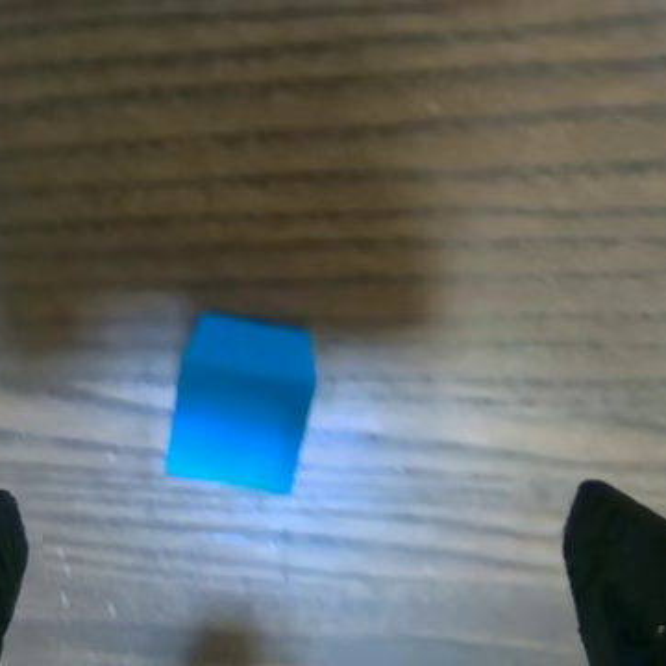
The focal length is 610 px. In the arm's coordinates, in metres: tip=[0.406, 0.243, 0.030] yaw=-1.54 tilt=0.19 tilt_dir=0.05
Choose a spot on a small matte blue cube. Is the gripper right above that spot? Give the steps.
Small matte blue cube: pixel (248, 367)
Going straight down, the gripper lands at: (280, 460)
Error right in the picture ≈ -0.006 m
Error up in the picture ≈ 0.020 m
Picture right, in the arm's axes = (cos(yaw), sin(yaw)) = (cos(-1.54), sin(-1.54)) = (0.031, -1.000)
Picture up, in the arm's axes = (-sin(yaw), cos(yaw)) = (1.000, 0.031)
Move = error right × picture right + error up × picture up = -0.006 × (0.031, -1.000) + 0.020 × (1.000, 0.031) = (0.020, 0.007) m
Target = tip + move = (0.406, 0.243) + (0.020, 0.007) = (0.426, 0.250) m
Distance to move = √(0.020² + 0.007²) = 0.021 m
Lined up (within 0.02 m)? 0.021 ≥ 0.02, so no
